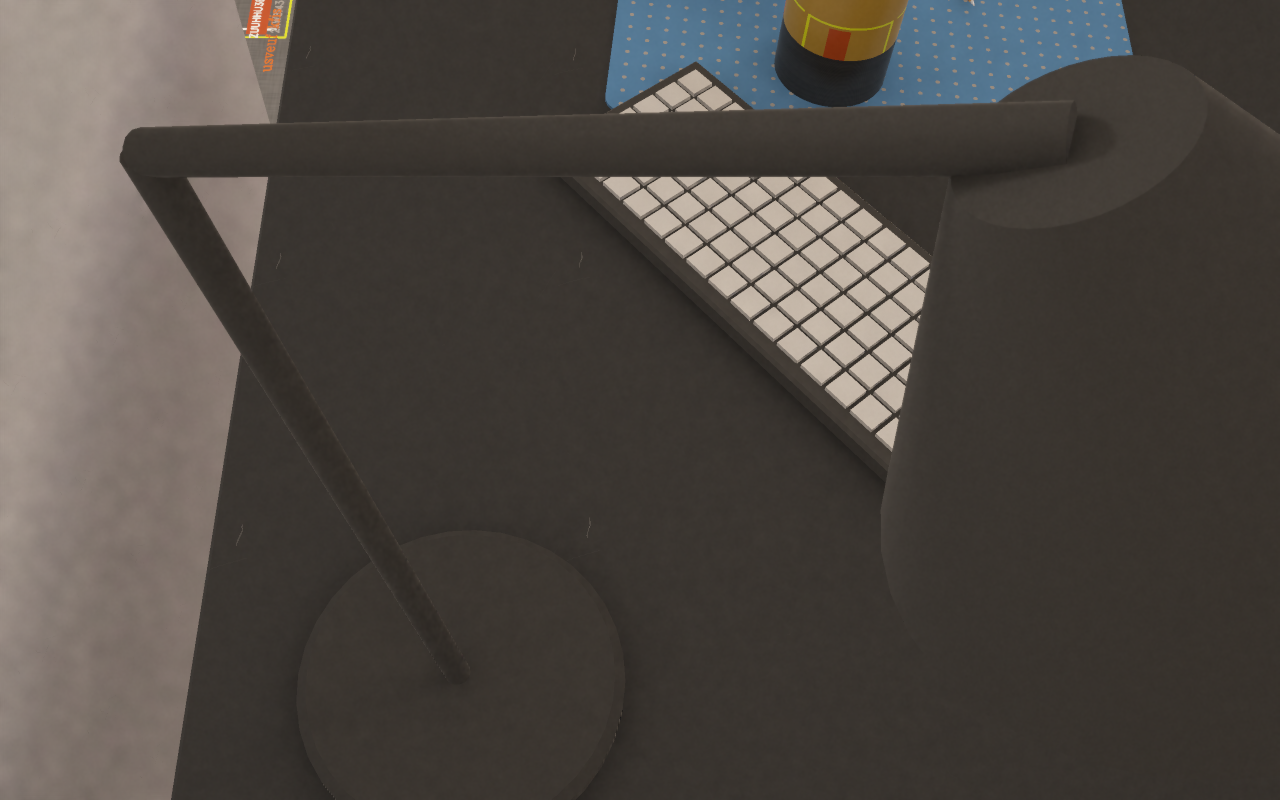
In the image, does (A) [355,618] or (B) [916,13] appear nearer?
(A) [355,618]

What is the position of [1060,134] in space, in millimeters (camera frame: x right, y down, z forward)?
(66, -42, 185)

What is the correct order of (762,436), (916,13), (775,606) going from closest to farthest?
(775,606) → (762,436) → (916,13)

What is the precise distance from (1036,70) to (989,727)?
470 mm

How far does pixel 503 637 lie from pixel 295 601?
0.109 m

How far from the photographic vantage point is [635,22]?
2.686 ft

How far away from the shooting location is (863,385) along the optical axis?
2.137ft

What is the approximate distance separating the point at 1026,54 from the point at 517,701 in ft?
1.884

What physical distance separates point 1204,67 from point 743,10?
0.327m

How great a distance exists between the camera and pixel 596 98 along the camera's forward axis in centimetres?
78.0

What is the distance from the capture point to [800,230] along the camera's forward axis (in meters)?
0.704

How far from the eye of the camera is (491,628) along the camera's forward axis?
0.563 metres

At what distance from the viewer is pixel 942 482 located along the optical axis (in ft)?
0.728

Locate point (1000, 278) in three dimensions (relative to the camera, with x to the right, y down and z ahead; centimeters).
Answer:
(5.8, -1.9, 18.9)

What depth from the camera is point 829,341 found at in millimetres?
666

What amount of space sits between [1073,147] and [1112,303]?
27mm

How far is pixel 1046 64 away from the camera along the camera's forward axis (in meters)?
0.820

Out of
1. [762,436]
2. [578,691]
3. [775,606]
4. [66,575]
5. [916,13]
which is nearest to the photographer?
[578,691]

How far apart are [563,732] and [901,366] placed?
0.277 m

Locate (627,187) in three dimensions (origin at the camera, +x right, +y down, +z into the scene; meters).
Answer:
(-0.008, -0.129, 0.715)

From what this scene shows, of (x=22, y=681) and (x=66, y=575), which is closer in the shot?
(x=22, y=681)

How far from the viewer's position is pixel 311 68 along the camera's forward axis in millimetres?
780

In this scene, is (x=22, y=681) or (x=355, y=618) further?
(x=22, y=681)
